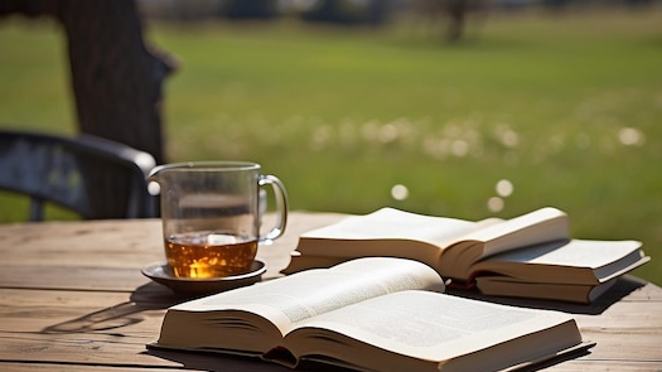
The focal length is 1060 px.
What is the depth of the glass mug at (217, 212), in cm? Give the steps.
Edges: (161, 216), (288, 216)
True span ≈ 15.7 cm
Span in the image = 288 − 161 = 127 px
Distance from the camera = focal length × true span / span in the image = 1060 × 15.7 / 127 = 131.0 cm
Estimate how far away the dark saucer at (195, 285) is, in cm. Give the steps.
Edges: (141, 273), (266, 269)
True span ≈ 15.4 cm
Span in the image = √((266 − 141)² + (273 − 269)²) = 125 px
Distance from the camera = focal length × true span / span in the image = 1060 × 15.4 / 125 = 130.6 cm
